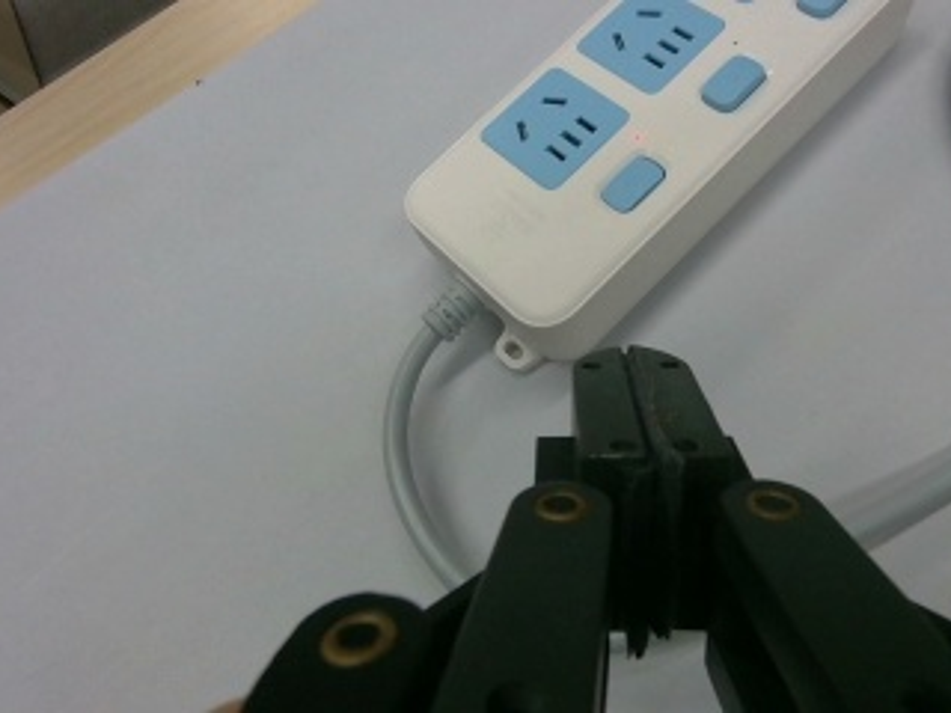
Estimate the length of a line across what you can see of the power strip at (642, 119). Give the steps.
True size ≈ 7.4 cm
Edge pixels: (566, 43), (730, 207)
Size in the image = √((730 − 566)² + (207 − 43)²) = 232 px
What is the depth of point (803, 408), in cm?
18.0
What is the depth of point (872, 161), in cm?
20.2
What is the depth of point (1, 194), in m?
0.316
